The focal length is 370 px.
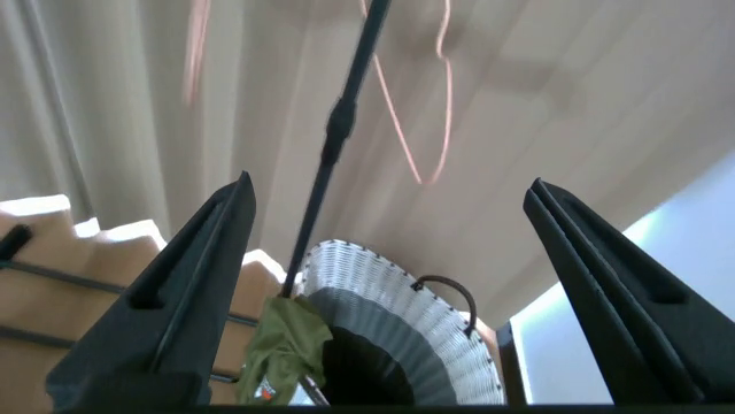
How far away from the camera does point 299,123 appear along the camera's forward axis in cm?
79.2

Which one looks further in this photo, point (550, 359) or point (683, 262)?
point (550, 359)

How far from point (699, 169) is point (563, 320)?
1.626ft

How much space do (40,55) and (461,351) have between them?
98.3cm

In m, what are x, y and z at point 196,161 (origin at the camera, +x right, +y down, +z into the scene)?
(-0.400, -0.115, 0.888)

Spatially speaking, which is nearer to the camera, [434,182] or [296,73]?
[296,73]

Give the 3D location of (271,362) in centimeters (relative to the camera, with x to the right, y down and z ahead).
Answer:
(-14.0, 22.9, 55.9)

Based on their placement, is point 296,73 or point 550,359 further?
point 550,359

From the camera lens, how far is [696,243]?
2.540 ft

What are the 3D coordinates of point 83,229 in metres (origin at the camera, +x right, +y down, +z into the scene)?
(-0.771, 0.052, 1.014)

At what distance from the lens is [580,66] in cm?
69.6

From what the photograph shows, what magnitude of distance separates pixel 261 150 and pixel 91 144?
38.0 cm

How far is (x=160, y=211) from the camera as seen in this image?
1009 mm

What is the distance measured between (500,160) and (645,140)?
287 mm

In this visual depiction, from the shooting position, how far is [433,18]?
65.1 cm

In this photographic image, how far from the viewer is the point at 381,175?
0.906 meters

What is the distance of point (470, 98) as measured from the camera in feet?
2.487

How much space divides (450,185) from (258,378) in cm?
61.3

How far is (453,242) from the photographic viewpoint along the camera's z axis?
1.075 m

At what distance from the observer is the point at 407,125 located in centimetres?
80.3

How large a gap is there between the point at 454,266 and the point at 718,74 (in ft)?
2.405
